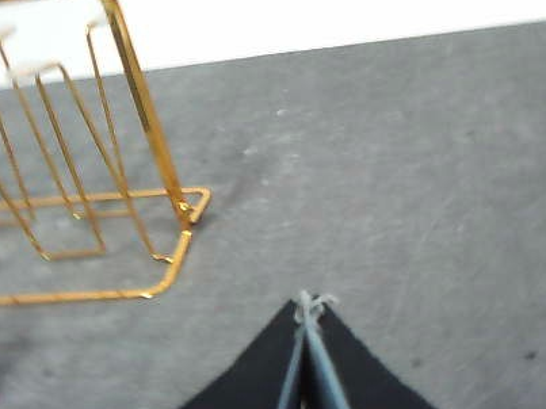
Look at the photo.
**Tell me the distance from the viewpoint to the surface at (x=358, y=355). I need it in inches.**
4.0 inches or so.

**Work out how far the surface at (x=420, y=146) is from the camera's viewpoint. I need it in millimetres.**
The camera is 477 millimetres from the surface at (x=420, y=146).

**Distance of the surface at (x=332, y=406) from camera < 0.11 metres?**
Yes.

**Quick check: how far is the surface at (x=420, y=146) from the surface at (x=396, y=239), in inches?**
About 5.0 inches, straight-line.

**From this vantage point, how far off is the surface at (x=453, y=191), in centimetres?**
Roughly 41.1 centimetres.

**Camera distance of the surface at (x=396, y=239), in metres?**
The surface at (x=396, y=239) sits about 0.378 metres away.

